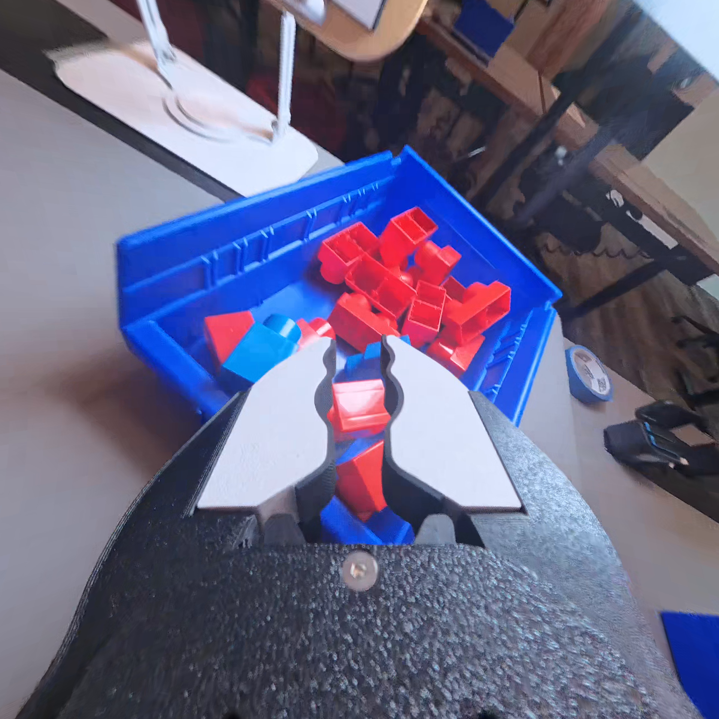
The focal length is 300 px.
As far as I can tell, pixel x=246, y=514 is 6.2 centimetres from the camera.
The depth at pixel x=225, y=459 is 7.3 centimetres.
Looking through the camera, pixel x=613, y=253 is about 141.5 centimetres away.
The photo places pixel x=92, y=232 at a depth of 23.7 centimetres.
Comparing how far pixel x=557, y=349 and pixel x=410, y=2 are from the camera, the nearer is pixel x=410, y=2.
